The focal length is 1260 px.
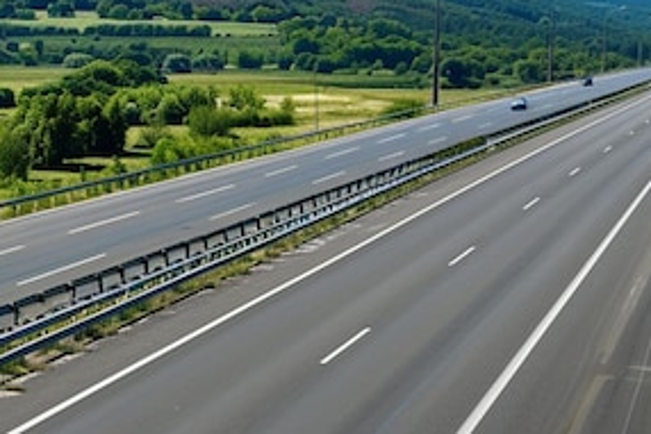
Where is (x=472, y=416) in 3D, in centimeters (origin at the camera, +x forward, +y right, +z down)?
(2002, 224, 310)

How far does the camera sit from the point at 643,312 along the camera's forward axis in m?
28.8

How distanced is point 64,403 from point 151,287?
362 inches

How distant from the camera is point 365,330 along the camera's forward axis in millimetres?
26313

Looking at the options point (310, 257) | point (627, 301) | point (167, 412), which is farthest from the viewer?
point (310, 257)

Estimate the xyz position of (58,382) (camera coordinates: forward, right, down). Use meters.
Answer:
(21.69, -4.65, 2.90)

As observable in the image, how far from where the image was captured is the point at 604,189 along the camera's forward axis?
52.7 meters

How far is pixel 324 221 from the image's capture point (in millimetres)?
42806

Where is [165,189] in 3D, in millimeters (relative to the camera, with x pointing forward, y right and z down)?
(54980, -7035, -1192)

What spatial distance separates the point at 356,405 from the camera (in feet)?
67.3

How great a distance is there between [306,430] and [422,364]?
16.0ft

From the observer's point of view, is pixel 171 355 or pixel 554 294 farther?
pixel 554 294

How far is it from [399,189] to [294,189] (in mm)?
4372

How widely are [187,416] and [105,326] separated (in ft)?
24.5

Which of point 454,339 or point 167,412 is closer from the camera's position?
point 167,412

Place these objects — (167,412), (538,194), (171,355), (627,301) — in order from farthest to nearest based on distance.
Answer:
(538,194), (627,301), (171,355), (167,412)

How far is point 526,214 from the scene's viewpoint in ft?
149

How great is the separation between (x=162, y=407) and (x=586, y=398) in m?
6.96

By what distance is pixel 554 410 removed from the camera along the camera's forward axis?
2065cm

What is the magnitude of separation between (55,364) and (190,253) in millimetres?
12092

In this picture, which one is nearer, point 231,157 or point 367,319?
point 367,319

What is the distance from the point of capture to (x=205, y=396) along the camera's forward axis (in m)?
20.8

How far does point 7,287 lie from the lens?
30.7 metres
